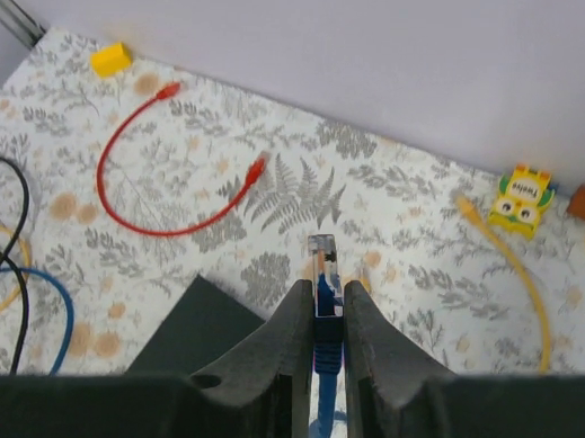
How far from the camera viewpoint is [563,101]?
379 mm

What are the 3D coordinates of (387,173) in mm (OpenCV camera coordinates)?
(108, -51, 550)

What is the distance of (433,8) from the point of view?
361 millimetres

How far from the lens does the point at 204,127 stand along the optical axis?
0.65 meters

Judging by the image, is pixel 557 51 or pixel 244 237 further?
pixel 244 237

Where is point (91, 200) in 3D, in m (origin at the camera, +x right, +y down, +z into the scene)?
(-0.255, -0.023, 0.645)

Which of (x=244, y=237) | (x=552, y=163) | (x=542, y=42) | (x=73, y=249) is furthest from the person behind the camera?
(x=73, y=249)

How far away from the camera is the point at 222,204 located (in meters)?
0.59

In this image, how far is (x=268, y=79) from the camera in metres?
0.60

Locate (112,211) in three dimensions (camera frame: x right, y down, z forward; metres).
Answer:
(-0.224, -0.010, 0.628)

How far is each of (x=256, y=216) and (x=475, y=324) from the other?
26.8 centimetres

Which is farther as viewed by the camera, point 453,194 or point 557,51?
point 453,194

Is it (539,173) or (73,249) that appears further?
(73,249)

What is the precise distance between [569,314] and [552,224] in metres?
0.09

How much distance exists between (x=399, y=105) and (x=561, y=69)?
0.590 feet

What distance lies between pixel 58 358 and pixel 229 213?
0.822ft

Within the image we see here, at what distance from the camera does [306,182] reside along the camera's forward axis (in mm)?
573

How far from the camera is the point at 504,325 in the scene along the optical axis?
45.1cm

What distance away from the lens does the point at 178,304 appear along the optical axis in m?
0.52

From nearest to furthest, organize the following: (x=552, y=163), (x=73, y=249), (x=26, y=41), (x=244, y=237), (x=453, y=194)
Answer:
1. (x=552, y=163)
2. (x=453, y=194)
3. (x=244, y=237)
4. (x=73, y=249)
5. (x=26, y=41)

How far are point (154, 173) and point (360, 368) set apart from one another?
588mm

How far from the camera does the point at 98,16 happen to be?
68.3cm

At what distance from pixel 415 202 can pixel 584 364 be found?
8.95 inches
